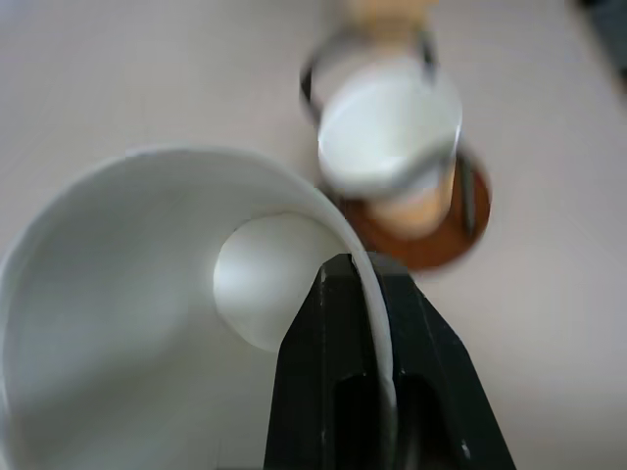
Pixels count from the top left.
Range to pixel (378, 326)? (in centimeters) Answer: Looks like 6.3 centimeters.
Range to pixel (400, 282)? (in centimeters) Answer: Looks like 7.1 centimeters.
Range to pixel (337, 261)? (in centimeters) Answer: Looks like 7.6 centimeters.
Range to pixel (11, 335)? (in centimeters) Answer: Looks like 7.0 centimeters.
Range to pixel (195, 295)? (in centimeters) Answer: Looks like 12.9 centimeters.
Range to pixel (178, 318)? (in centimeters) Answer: Looks like 12.1 centimeters.
